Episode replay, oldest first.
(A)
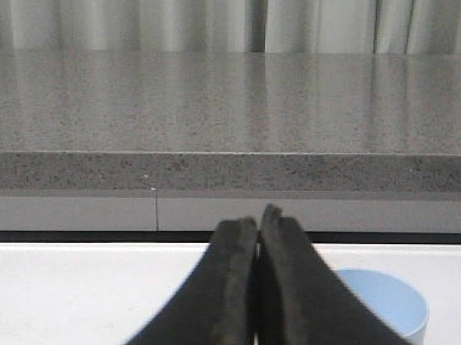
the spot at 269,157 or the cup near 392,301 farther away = spot at 269,157
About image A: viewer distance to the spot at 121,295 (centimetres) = 51.9
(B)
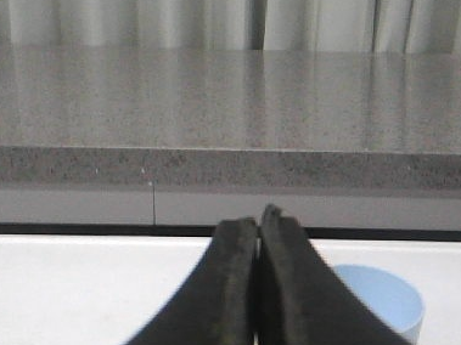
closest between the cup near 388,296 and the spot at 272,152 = cup near 388,296
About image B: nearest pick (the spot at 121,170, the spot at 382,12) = spot at 121,170
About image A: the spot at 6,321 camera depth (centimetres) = 48.7
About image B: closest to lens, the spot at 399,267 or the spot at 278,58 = spot at 399,267
